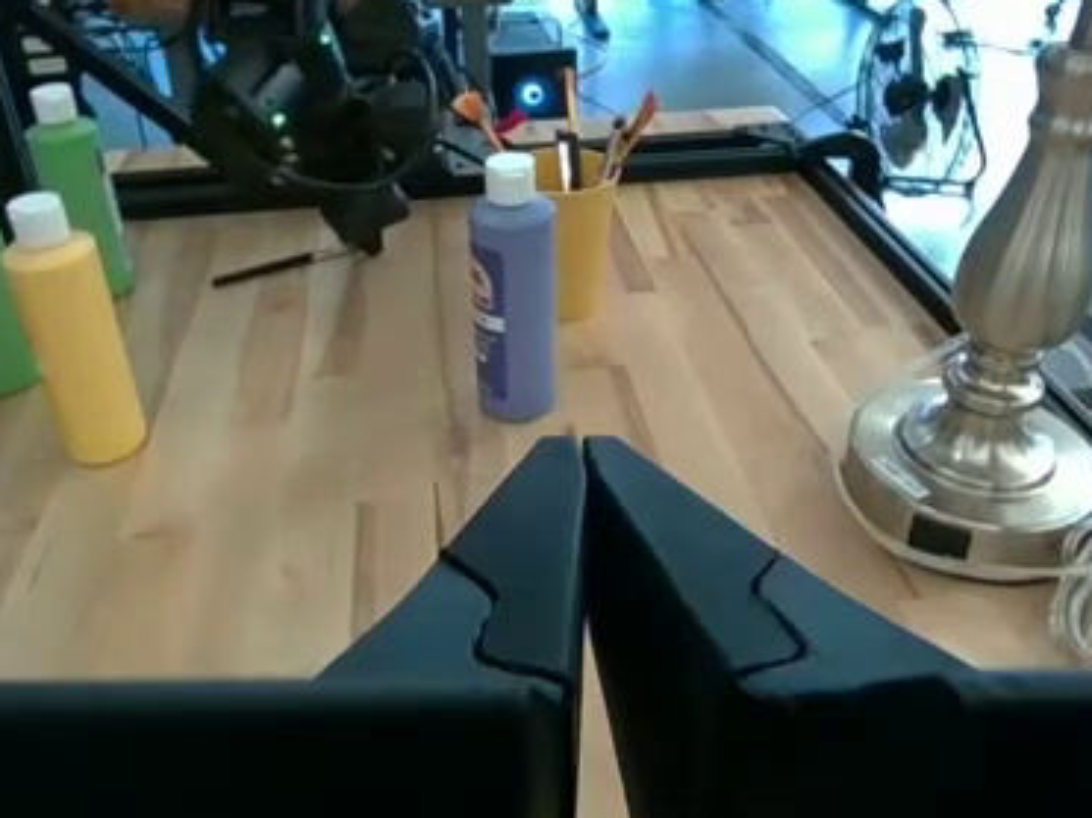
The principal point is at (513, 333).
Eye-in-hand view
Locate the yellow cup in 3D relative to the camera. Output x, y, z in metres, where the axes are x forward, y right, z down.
(0.641, 0.054, -0.080)
